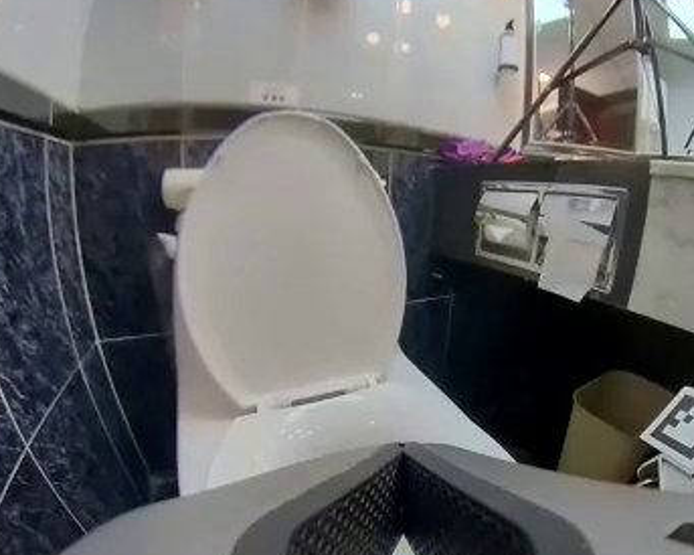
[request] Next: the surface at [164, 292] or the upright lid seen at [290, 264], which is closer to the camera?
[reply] upright lid seen at [290, 264]
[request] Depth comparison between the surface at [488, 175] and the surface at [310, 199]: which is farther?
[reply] surface at [488, 175]
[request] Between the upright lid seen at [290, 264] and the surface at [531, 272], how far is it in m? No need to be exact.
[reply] 0.43
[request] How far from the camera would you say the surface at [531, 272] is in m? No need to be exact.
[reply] 0.51
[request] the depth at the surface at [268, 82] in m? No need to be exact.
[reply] 0.59
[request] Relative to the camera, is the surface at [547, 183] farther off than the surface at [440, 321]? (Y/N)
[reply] N
